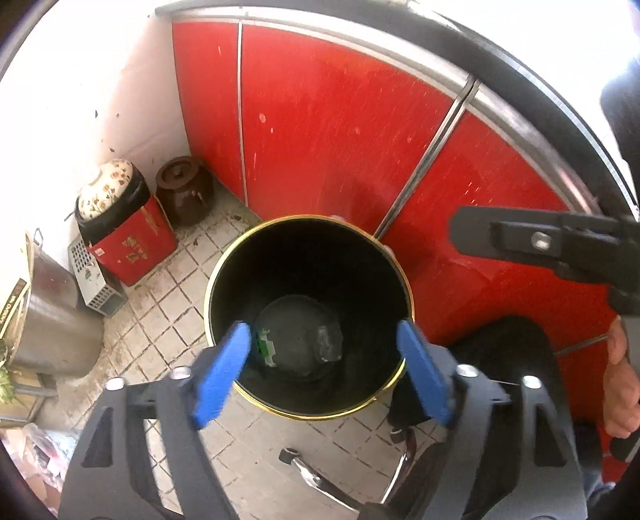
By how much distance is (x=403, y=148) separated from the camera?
277 mm

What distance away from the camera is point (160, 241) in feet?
2.216

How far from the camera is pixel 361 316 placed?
1.332ft

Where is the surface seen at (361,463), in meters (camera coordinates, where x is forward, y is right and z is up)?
(0.556, 0.120, -0.623)

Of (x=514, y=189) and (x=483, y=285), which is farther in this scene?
(x=483, y=285)

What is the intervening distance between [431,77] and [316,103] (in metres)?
0.181

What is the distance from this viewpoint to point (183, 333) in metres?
0.656

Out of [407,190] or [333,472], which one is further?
[333,472]

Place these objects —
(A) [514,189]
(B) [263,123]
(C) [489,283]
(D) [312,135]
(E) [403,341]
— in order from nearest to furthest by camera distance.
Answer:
(E) [403,341], (A) [514,189], (C) [489,283], (D) [312,135], (B) [263,123]

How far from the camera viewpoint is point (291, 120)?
14.68 inches

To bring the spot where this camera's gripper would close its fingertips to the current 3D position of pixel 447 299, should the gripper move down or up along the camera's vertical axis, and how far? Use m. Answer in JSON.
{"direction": "down", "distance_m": 0.034}

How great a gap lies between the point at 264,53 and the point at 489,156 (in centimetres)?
37.0

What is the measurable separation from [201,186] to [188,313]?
0.417 meters

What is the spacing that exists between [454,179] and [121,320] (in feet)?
3.180

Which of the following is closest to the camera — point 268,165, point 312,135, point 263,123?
point 312,135

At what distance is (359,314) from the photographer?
0.411m

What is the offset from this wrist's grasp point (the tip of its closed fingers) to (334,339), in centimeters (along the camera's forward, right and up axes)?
(32.4, 2.3, -11.7)

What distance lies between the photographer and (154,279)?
70.9 centimetres

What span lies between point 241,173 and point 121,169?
0.378 metres

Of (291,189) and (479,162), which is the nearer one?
(479,162)

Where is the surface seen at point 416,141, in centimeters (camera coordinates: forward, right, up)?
(25.7, 11.4, 14.4)

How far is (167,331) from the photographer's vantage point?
647 millimetres

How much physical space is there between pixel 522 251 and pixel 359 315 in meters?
0.364

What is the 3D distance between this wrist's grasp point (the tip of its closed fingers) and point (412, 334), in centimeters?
5.2

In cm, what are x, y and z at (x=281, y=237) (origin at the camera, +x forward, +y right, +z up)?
(33.7, -5.6, 3.1)

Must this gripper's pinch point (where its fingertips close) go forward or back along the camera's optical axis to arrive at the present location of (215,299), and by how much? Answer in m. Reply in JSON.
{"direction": "forward", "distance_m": 0.128}

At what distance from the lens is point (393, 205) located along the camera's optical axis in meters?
0.353
